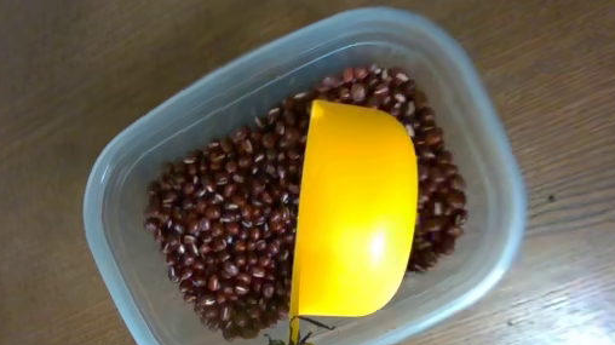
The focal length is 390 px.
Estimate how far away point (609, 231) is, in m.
0.201
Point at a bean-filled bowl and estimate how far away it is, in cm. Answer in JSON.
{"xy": [193, 195], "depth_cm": 18.3}
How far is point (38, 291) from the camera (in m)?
0.247
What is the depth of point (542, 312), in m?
0.209
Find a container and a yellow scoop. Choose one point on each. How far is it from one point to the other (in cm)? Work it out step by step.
Container: pixel (380, 35), depth ≈ 14.2 cm
Yellow scoop: pixel (360, 173), depth ≈ 11.4 cm
Offset across the image ≈ 5.5 cm
Depth offset = 14.2 - 11.4 = 2.8 cm
Distance = √(offset across the image² + depth offset²) = √(5.5² + 2.8²) = 6.2 cm
